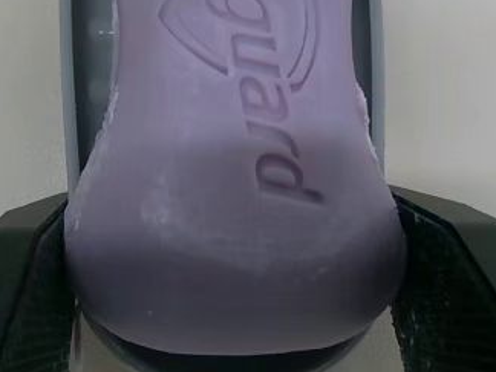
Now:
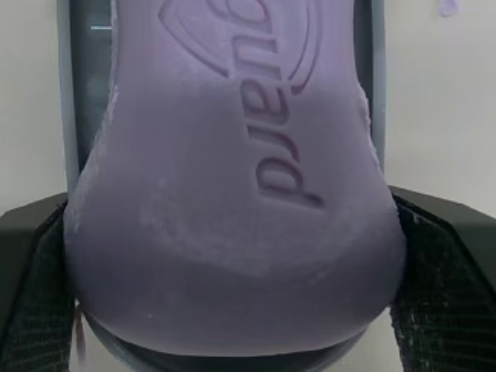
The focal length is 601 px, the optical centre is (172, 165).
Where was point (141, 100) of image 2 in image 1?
moved
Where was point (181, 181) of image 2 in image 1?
moved
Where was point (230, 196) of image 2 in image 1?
moved
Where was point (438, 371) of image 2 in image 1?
on the gripper
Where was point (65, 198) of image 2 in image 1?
on the gripper
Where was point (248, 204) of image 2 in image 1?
moved
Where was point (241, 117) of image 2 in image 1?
moved
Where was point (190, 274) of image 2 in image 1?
moved
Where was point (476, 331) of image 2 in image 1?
on the gripper
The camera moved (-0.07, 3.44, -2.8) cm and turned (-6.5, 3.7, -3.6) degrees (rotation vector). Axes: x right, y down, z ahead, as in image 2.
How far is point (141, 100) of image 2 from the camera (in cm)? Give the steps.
Same point in image 1: it moved, so can't triangulate
Depth by eye ≈ 8.1 cm
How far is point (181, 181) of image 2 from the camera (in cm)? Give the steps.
Same point in image 1: it moved, so can't triangulate
Depth by eye ≈ 7.7 cm
